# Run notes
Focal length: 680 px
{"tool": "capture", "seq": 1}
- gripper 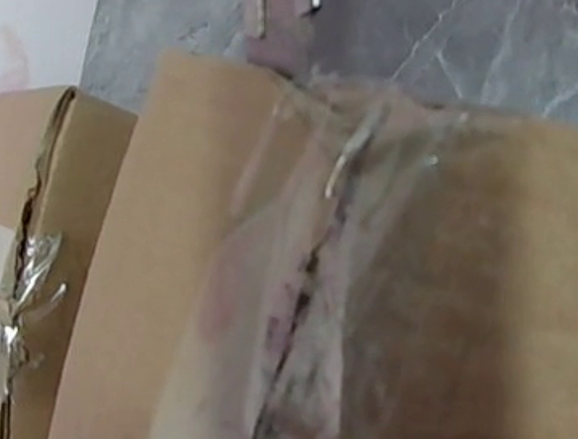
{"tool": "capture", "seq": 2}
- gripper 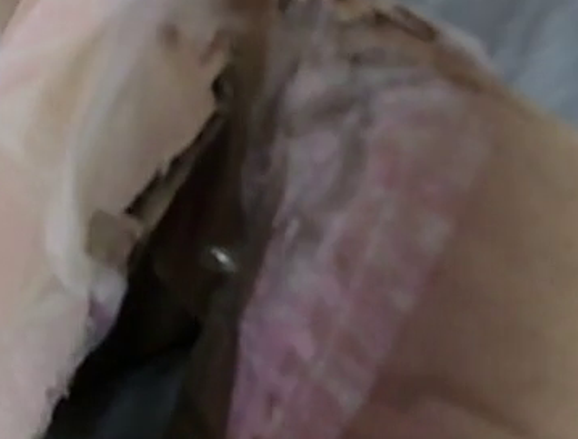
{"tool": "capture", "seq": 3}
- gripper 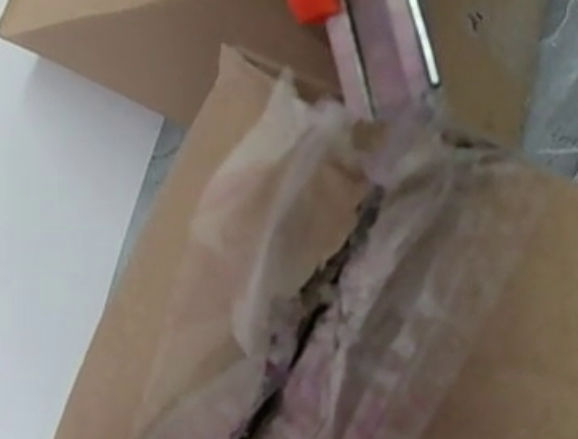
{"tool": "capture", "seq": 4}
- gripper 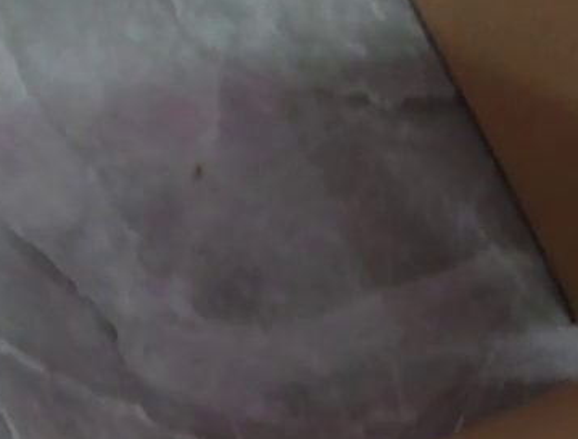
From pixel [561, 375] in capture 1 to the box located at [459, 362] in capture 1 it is 14 mm.
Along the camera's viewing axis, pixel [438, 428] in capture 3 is 96 mm out.
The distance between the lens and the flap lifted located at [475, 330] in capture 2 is 64 mm.
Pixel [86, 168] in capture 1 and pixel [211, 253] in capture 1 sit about 93 mm from each other.
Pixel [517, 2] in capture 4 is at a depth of 259 mm.
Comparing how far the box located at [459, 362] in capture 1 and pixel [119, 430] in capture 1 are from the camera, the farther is pixel [119, 430] in capture 1.
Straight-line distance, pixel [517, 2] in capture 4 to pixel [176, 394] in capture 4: 203 mm.
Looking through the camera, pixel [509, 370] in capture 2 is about 61 mm away.
